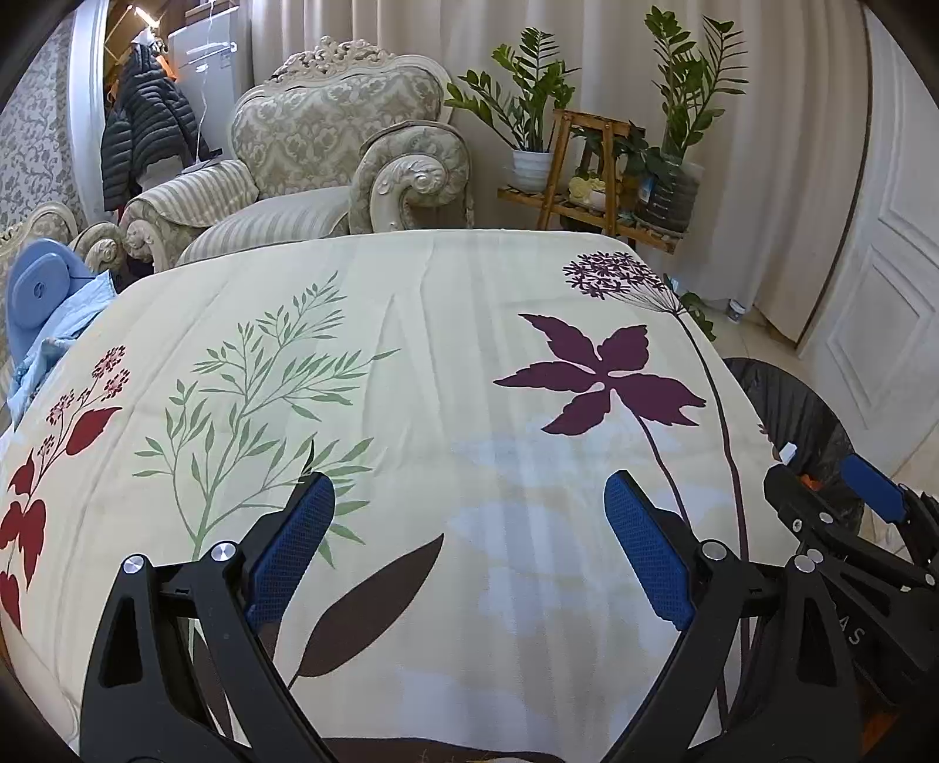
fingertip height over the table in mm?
~41 mm.

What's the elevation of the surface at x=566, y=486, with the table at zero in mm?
~0 mm.

